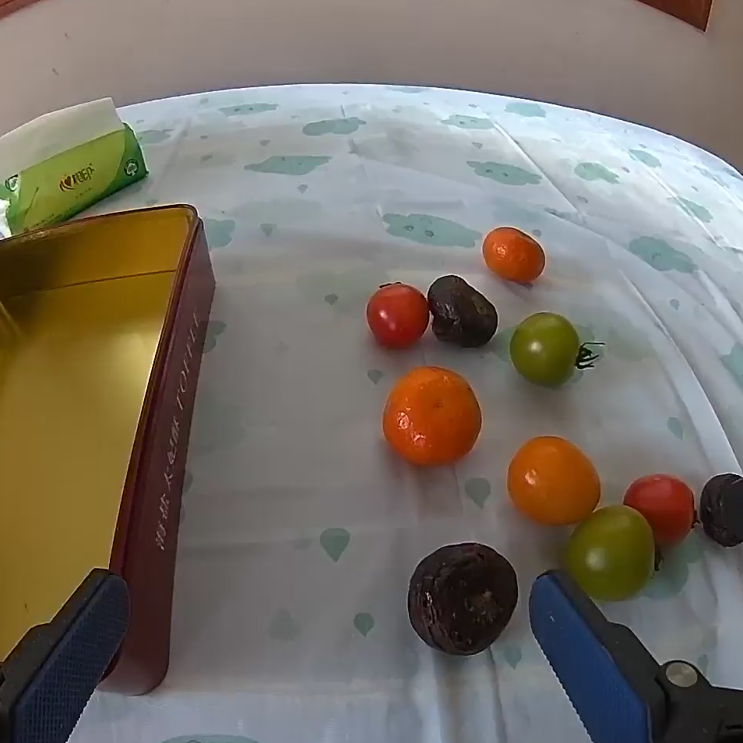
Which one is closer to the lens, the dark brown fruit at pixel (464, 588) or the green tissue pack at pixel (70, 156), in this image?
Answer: Closer: the dark brown fruit
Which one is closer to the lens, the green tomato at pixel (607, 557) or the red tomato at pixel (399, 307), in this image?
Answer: Closer: the green tomato
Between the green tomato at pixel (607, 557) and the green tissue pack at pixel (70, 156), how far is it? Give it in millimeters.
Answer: The distance is about 431mm.
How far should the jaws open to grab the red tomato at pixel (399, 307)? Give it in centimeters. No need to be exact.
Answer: 3cm
